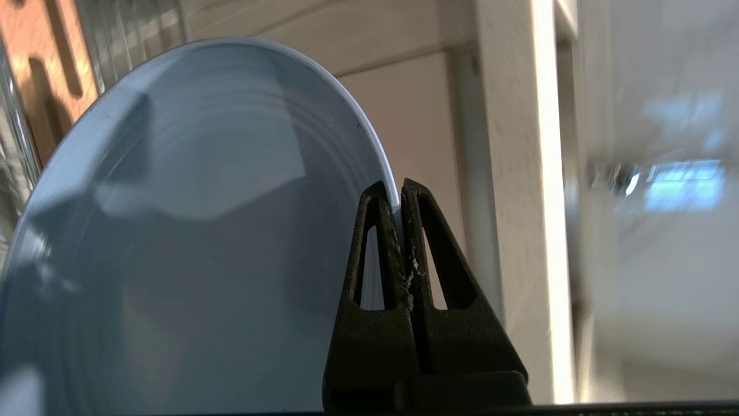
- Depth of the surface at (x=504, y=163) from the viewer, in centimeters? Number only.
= 26.3
